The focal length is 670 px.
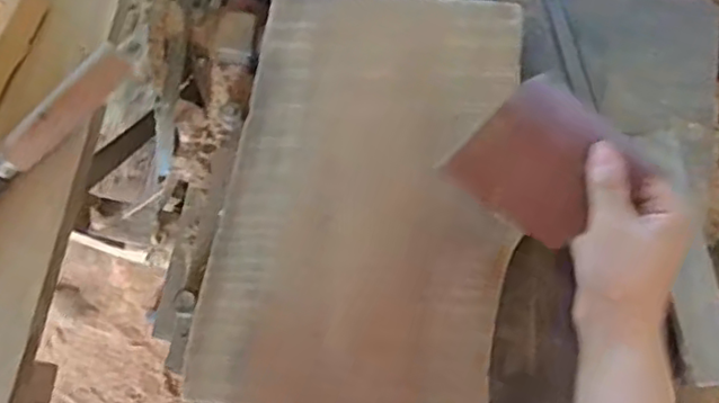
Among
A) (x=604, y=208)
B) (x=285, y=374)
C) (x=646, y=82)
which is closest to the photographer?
(x=604, y=208)

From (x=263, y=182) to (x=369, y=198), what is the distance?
92 mm

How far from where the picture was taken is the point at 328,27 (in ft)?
1.94

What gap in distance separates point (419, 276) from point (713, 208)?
259 mm

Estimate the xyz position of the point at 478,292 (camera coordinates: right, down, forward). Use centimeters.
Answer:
(9.5, 7.2, 53.5)

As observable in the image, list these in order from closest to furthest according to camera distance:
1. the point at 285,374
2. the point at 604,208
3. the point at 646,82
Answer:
the point at 604,208 → the point at 285,374 → the point at 646,82

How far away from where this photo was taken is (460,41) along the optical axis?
1.900 ft

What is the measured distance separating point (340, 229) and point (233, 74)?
0.766ft

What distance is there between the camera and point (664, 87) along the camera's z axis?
59.1cm

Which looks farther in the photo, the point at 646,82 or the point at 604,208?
the point at 646,82

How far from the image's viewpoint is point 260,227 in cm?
56.4

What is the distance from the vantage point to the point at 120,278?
125.1 cm

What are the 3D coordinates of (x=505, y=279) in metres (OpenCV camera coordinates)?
(0.122, 0.065, 0.559)

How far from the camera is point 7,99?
59.5 centimetres

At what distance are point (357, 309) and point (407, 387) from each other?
0.07 meters

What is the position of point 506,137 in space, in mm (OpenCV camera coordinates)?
(97, -42, 443)

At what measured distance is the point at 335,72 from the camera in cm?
58.0

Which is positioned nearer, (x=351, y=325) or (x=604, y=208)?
(x=604, y=208)

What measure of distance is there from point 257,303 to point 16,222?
0.694 feet

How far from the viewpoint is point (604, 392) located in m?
0.37

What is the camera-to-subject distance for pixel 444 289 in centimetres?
53.9

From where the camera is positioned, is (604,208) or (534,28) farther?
(534,28)

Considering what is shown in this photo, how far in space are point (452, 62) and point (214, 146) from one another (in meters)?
0.28
